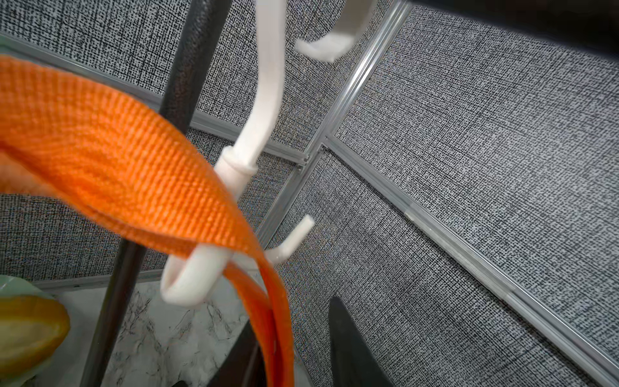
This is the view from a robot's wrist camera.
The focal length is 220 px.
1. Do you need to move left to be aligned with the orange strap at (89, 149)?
Yes.
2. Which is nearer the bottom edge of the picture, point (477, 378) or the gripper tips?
Point (477, 378).
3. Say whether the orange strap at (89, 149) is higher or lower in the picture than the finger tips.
Higher.
